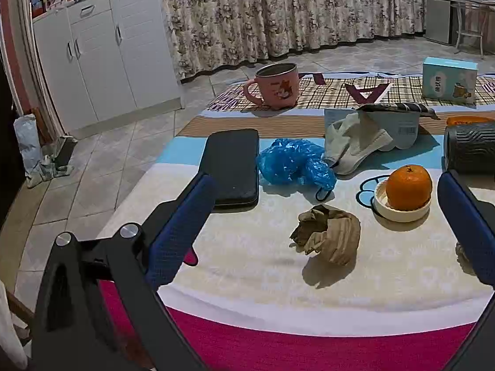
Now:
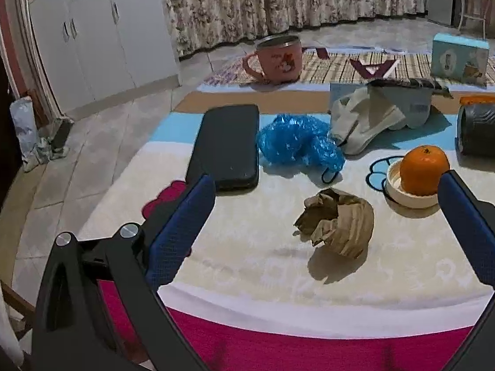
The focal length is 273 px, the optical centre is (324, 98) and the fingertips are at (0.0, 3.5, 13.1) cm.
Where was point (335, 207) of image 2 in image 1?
[325, 221]
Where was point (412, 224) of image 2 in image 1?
[398, 236]
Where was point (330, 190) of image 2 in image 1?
[321, 206]
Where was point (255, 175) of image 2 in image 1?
[255, 194]
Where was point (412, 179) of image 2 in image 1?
[397, 196]
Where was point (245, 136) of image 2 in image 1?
[246, 158]
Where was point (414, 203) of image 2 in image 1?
[400, 217]
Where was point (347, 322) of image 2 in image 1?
[338, 322]
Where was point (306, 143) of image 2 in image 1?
[301, 165]
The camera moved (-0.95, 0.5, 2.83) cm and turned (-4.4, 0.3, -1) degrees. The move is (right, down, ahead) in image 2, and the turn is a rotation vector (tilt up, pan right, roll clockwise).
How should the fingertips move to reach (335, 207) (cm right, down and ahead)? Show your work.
Same point in image 1: (325, 221)
Lens distortion: too large to triangulate
Estimated depth ≈ 19.4 cm
Right of the camera ≈ 0.8 cm
Down from the camera ≈ 8.3 cm
Offset = (right, down, depth) − fingertips = (0.8, 8.3, 19.4) − (0.0, 3.5, 13.1) = (0.8, 4.8, 6.3) cm
Between the fingers? no
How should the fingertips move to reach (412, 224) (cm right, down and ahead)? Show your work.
Same point in image 1: (398, 236)
Lens distortion: too large to triangulate
Estimated depth ≈ 20.9 cm
Right of the camera ≈ 7.6 cm
Down from the camera ≈ 10.9 cm
Offset = (right, down, depth) − fingertips = (7.6, 10.9, 20.9) − (0.0, 3.5, 13.1) = (7.6, 7.4, 7.8) cm
Between the fingers? no
